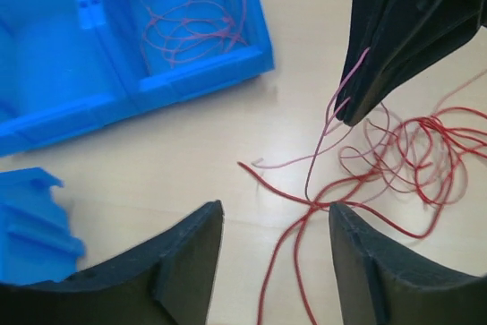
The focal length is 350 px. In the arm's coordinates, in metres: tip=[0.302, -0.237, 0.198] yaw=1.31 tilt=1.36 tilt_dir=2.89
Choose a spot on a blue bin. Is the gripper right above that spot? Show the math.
Blue bin: pixel (156, 84)
Going straight down, the gripper lands at: (294, 281)
Error right in the image ≈ -0.133 m
Error up in the image ≈ 0.179 m
Image right, in the arm's axes = (cos(yaw), sin(yaw)) = (cos(1.31), sin(1.31)) = (0.258, 0.966)
Image up, in the arm's axes = (-sin(yaw), cos(yaw)) = (-0.966, 0.258)
Move = error right * image right + error up * image up = -0.133 * (0.258, 0.966) + 0.179 * (-0.966, 0.258) = (-0.207, -0.082) m
Goal = tip + move = (0.302, -0.237) + (-0.207, -0.082) = (0.095, -0.319) m
Length of the move = sqrt((-0.207)^2 + (-0.082)^2) = 0.223 m
Lined up (within 0.02 m)? 0.223 >= 0.02, so no
